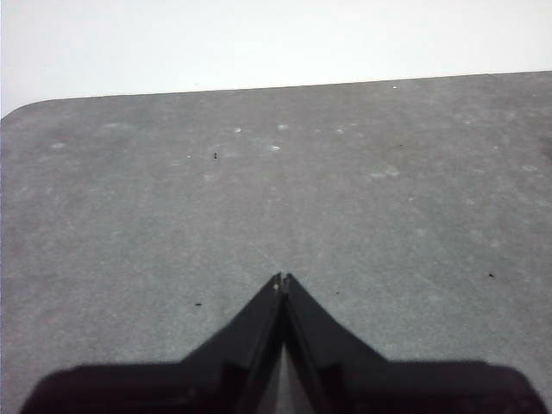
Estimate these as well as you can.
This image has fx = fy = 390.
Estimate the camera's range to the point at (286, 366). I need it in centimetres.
24.0cm
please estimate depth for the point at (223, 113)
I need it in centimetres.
61.1cm
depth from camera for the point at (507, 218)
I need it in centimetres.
36.0cm
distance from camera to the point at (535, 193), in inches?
15.5in
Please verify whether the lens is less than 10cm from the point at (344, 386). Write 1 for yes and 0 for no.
1
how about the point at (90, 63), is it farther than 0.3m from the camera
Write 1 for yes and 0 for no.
1
